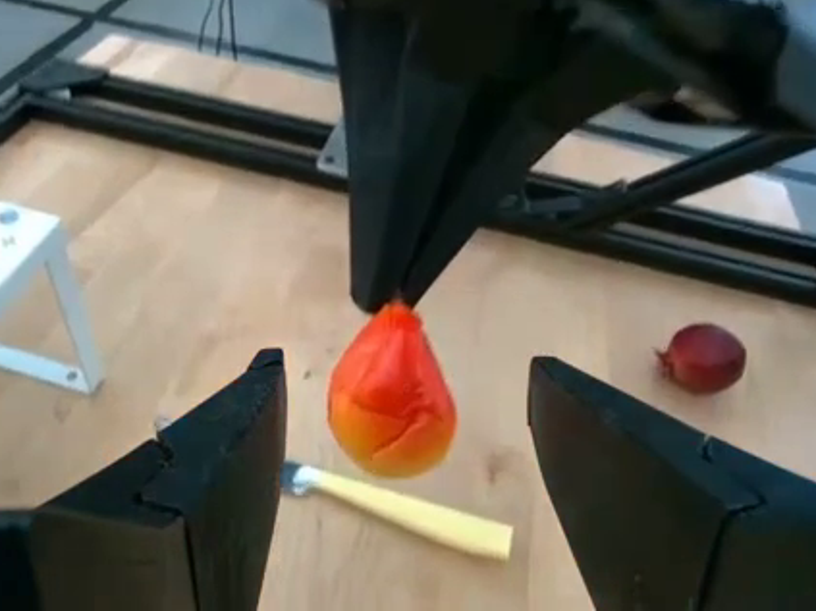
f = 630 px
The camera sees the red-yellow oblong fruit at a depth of 12.6 centimetres.
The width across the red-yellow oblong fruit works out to 2.5 centimetres.
